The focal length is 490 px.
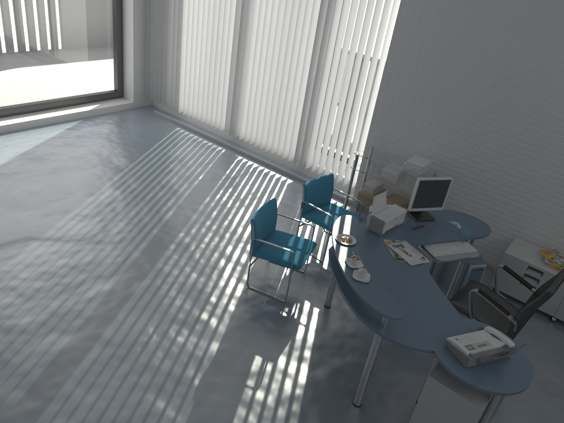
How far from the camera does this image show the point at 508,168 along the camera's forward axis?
16.2 ft

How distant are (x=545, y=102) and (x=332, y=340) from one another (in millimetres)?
2961

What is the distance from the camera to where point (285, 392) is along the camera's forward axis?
3503mm

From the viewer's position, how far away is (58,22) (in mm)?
6898

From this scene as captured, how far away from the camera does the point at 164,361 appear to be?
359cm

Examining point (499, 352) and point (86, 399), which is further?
point (86, 399)

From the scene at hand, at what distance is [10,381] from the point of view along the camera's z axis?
10.7 ft

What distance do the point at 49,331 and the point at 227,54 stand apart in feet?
14.8

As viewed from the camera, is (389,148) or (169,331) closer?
(169,331)

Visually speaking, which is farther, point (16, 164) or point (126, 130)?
point (126, 130)

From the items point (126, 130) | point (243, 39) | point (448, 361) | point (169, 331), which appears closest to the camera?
point (448, 361)

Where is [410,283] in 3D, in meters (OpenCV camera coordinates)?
(0.94, 0.53, 3.57)

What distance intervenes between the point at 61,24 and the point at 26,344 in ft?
16.8

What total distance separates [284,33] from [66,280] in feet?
12.9

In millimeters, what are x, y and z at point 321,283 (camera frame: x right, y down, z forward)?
(377, 694, 4680)

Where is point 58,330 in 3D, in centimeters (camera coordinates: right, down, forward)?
(-169, 90, 370)

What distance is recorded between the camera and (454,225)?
4.44 metres

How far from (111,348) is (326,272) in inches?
84.7

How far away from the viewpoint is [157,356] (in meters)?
3.62

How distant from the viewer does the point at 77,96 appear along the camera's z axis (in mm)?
7568

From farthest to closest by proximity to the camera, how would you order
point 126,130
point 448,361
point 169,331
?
point 126,130 → point 169,331 → point 448,361

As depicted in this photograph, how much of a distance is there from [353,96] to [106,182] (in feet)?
10.3

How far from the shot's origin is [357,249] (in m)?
3.61
